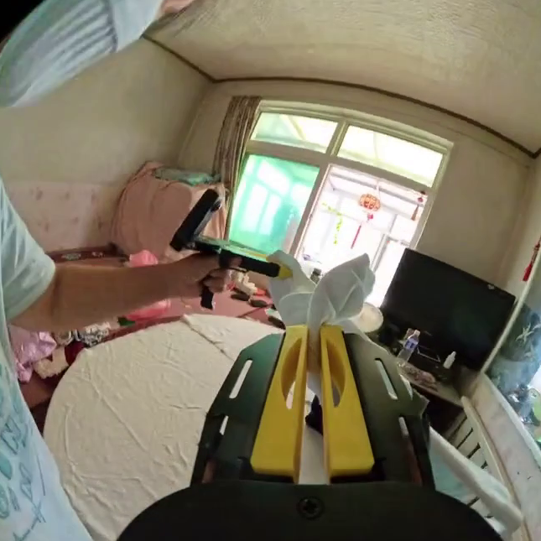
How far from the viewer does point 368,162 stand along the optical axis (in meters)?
1.766

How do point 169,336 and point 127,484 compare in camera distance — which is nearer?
point 127,484

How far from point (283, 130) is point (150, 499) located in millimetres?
2540

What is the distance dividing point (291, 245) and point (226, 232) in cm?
58.9

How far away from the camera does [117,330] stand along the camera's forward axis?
806 mm

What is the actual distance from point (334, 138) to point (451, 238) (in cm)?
122.8

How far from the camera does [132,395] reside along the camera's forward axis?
0.535 m

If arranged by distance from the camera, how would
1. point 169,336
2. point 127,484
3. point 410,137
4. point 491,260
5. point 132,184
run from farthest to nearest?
point 132,184
point 410,137
point 491,260
point 169,336
point 127,484

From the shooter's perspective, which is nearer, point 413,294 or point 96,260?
point 413,294

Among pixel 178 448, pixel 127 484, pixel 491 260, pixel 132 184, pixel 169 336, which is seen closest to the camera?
pixel 127 484

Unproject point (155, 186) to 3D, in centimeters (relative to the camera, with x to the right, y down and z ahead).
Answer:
(-101.8, -77.5, 197.2)

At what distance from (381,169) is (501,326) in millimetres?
1404

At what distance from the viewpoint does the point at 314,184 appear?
1.920 meters

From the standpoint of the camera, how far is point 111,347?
69.6 cm

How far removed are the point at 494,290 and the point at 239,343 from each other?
55.70 inches

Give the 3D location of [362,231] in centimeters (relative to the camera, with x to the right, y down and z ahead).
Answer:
(75.2, -35.2, 188.3)

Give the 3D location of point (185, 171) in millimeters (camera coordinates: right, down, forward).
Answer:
(-774, -919, 2058)

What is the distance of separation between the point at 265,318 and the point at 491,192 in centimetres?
179.6

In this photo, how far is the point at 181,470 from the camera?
0.369 metres

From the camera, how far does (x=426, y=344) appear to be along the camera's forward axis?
1.227 m

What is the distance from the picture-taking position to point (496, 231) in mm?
1136

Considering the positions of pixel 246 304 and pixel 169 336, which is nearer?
pixel 169 336

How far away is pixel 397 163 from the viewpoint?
164.7 centimetres
